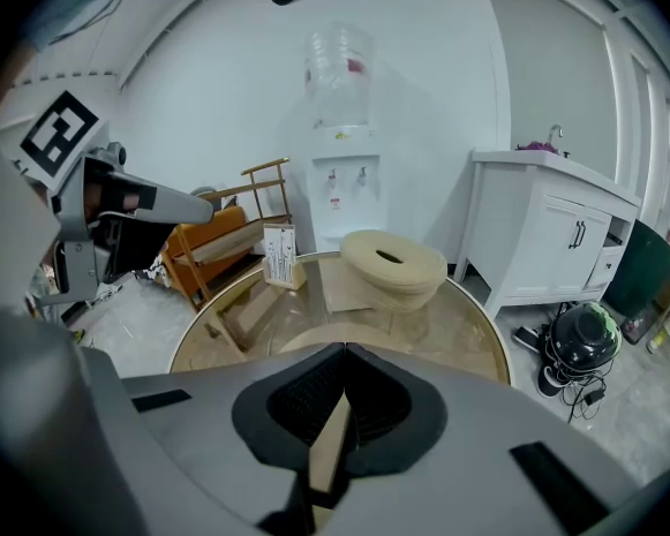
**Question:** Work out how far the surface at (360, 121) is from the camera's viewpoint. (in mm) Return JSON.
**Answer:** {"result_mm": 543}

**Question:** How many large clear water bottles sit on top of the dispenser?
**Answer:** One

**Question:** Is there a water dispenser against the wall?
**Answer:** Yes, a white water dispenser stands against the wall.

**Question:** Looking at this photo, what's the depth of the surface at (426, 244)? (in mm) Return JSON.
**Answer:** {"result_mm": 998}

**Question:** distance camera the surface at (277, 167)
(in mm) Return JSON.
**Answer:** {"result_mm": 1013}

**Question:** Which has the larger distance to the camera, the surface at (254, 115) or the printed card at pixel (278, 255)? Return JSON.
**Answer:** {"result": "surface at (254, 115)"}

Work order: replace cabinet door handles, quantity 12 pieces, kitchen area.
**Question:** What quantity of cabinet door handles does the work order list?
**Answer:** The work order lists 12 pieces.

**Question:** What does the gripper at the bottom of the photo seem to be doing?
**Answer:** Gripping a pale, flat-sided object

